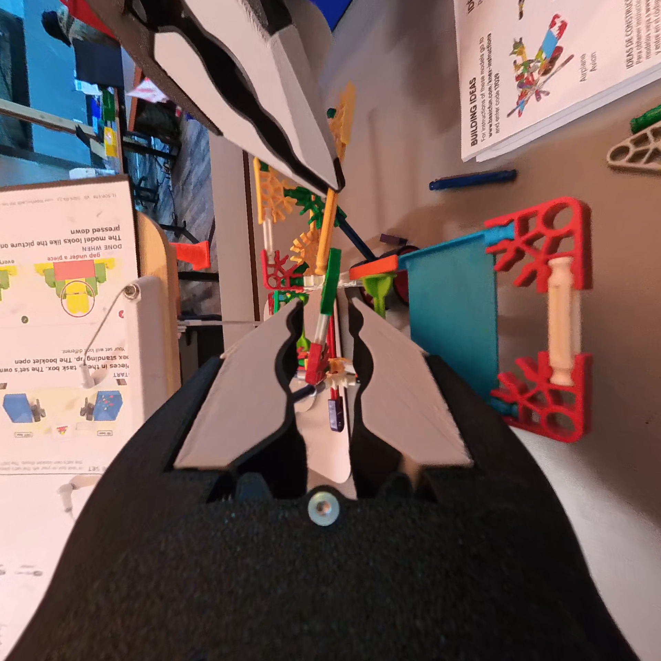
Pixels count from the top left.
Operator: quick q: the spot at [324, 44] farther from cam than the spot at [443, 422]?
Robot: yes
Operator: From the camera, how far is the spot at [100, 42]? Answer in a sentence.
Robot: It's about 196.6 centimetres away.
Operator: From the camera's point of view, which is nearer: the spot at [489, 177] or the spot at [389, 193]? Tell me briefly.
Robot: The spot at [489, 177], it seems.
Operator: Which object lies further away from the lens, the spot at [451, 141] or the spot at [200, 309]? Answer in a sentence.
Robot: That would be the spot at [200, 309].
